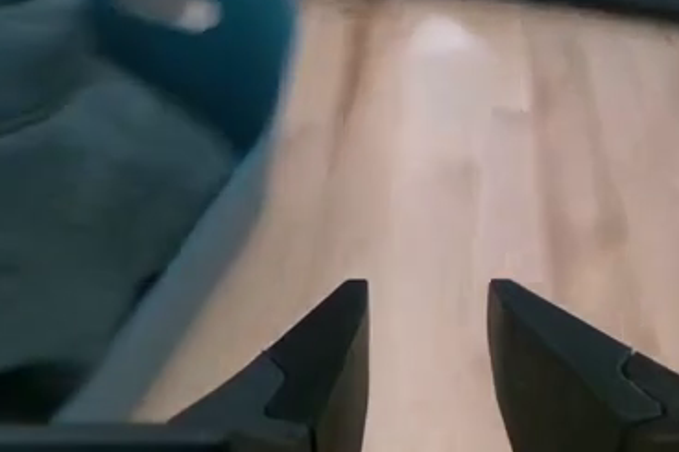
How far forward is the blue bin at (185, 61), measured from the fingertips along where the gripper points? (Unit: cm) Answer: About 23.7 centimetres.
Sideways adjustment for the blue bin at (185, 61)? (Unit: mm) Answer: My estimate is 116 millimetres to the left.
